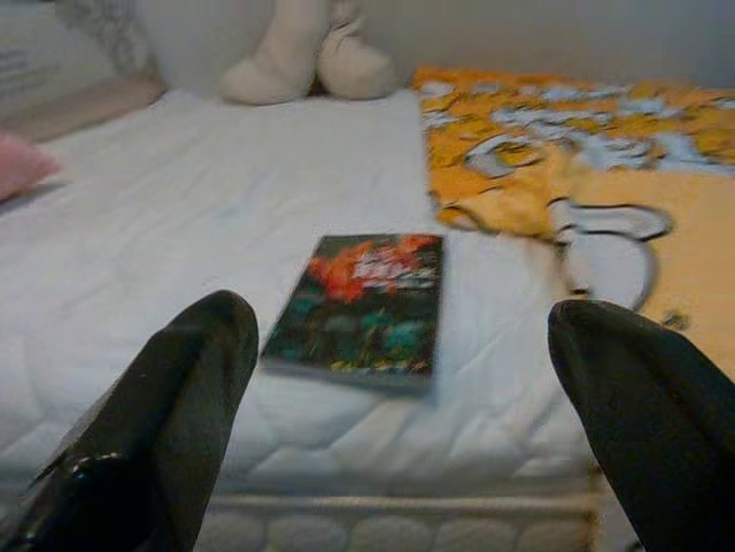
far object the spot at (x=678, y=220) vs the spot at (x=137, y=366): the spot at (x=678, y=220)
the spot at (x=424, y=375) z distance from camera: 339 mm
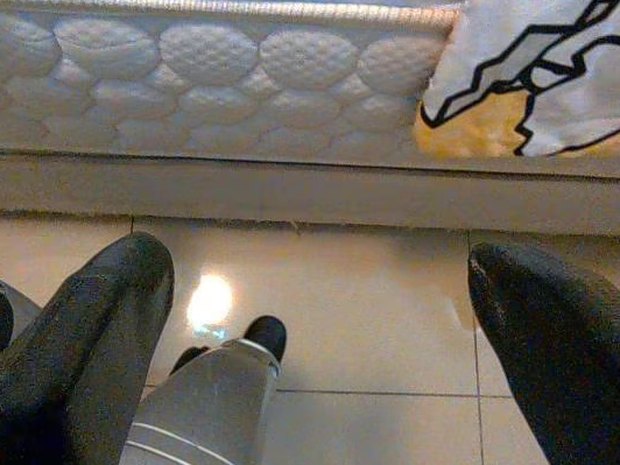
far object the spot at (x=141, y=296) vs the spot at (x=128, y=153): the spot at (x=128, y=153)
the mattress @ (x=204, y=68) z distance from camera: 333 mm
